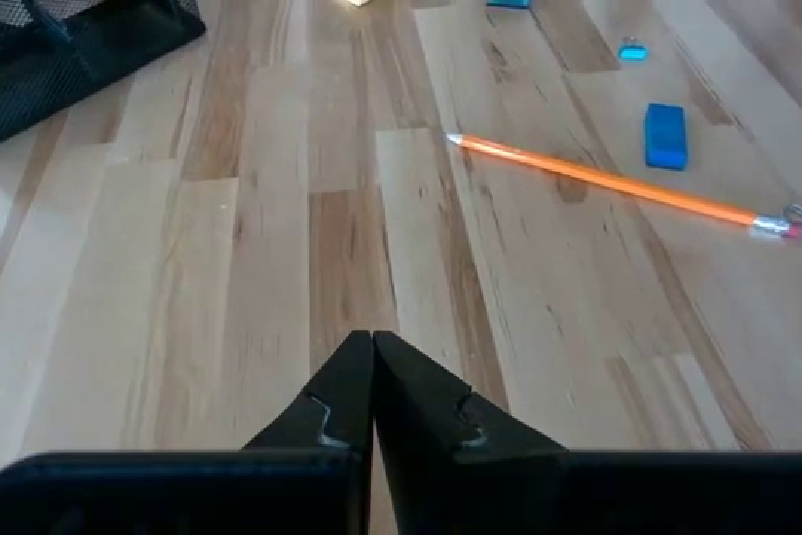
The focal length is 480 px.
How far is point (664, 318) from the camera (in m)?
0.233
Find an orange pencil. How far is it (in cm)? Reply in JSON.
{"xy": [776, 225], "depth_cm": 25.3}
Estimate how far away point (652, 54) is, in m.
0.342
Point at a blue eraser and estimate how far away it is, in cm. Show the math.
Position in the image: (664, 125)
Opposite edges: (645, 137), (686, 137)
Span in the image = 686 - 645 = 41 px
Physical span ~ 2.3 cm
Distance = focal length * physical span / span in the image = 480 * 2.3 / 41 = 26.9 cm
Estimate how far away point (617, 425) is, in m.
0.207
